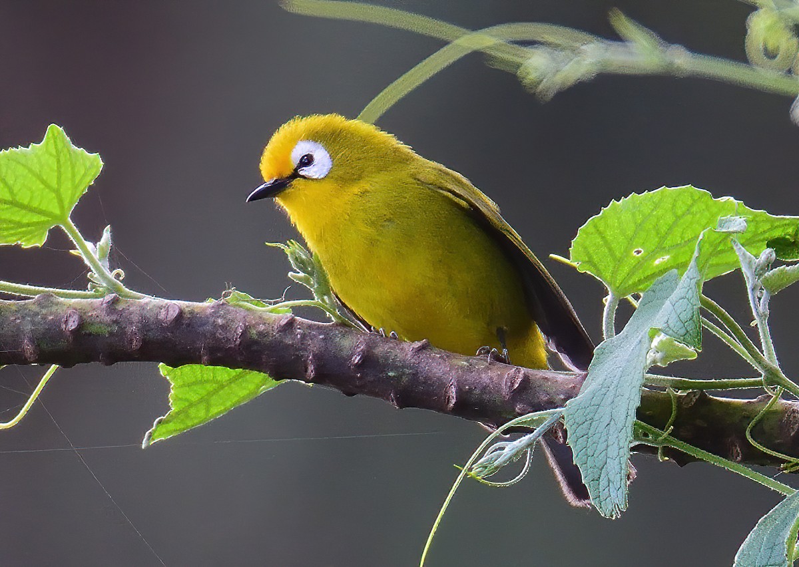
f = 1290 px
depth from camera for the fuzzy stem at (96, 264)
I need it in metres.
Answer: 0.330 m
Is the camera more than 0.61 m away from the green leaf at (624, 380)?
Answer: no
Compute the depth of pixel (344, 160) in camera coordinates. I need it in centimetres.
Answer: 47.2 cm
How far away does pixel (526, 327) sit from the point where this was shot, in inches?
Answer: 17.7 in
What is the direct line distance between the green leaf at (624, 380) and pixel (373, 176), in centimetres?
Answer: 20.0 cm
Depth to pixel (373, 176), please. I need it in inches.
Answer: 18.3 in
